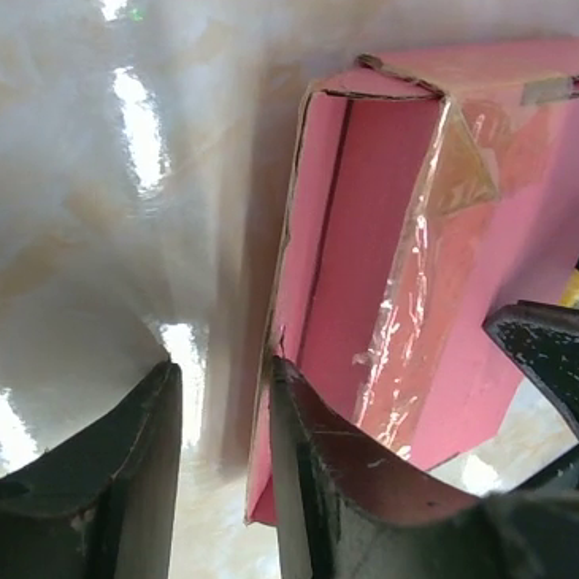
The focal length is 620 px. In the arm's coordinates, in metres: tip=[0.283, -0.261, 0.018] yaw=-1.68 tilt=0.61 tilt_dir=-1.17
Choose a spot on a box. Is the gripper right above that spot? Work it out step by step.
Box: at (457, 167)
Going straight down, the gripper lands at: (206, 357)
Error right in the image ≈ 0.041 m
Error up in the image ≈ 0.052 m
Image right, in the arm's axes = (cos(yaw), sin(yaw)) = (cos(-1.68), sin(-1.68)) = (-0.109, -0.994)
Image up, in the arm's axes = (-sin(yaw), cos(yaw)) = (0.994, -0.109)
Move = error right × image right + error up × image up = 0.041 × (-0.109, -0.994) + 0.052 × (0.994, -0.109) = (0.047, -0.046) m
New position = tip + move = (0.283, -0.261) + (0.047, -0.046) = (0.330, -0.307) m
Length of the move = √(0.047² + (-0.046)²) = 0.066 m
Lined up (within 0.02 m)? 0.066 ≥ 0.02, so no
